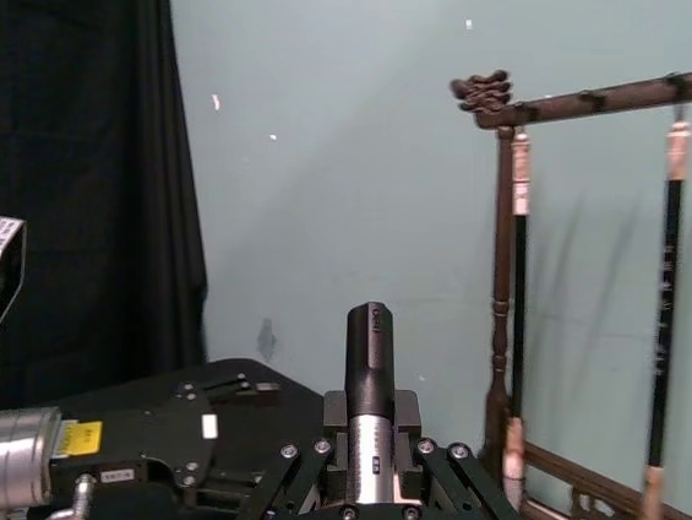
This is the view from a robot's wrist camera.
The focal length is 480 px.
**Work out how far the spot at (413, 254) is from the camera's viewpoint.
[A] 1172 mm
[B] 547 mm
[C] 2513 mm
[D] 5388 mm**
[B]

**The spot at (446, 366) or the spot at (1, 465), farther from camera?
[A] the spot at (446, 366)
[B] the spot at (1, 465)**
[A]

**How far off is the spot at (496, 250) from whoever took this picture?
[A] 186 mm
[B] 339 mm**
[B]

**What's the depth of the spot at (212, 317) in this frame?
[A] 974 mm
[B] 1993 mm
[C] 8347 mm
[D] 4078 mm**
[A]

**which is deeper the spot at (240, 420) or the spot at (94, 211)
[A] the spot at (94, 211)
[B] the spot at (240, 420)**
[A]

